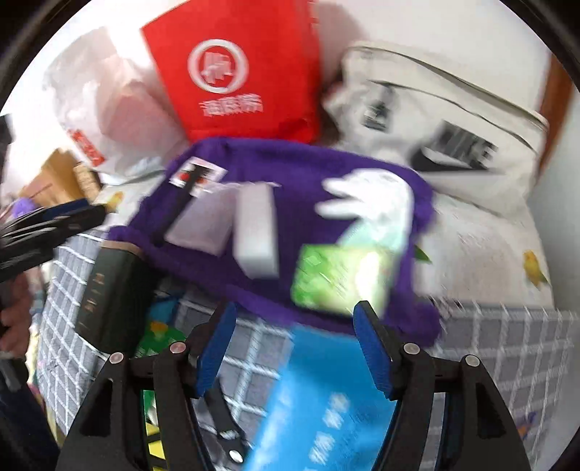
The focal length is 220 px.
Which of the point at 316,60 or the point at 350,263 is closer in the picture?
the point at 350,263

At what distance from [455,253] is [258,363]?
242mm

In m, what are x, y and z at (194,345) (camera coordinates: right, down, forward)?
(-0.039, 0.038, 0.074)

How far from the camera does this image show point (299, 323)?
0.16 m

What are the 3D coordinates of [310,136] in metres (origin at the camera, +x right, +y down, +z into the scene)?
(0.022, -0.157, 0.292)

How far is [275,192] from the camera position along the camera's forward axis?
273 millimetres

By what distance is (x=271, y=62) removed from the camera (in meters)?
0.20

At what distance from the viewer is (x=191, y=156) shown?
0.31m

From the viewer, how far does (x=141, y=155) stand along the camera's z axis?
0.984 ft

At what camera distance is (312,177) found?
0.28 metres

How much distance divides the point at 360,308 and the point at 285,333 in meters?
0.10

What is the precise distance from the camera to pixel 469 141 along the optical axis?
182mm

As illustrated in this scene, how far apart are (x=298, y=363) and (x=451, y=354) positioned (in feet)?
0.49

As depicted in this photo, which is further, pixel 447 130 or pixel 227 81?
pixel 227 81

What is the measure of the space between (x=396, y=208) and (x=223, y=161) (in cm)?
25.7

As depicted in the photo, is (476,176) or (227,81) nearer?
(476,176)

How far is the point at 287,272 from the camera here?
0.706 feet
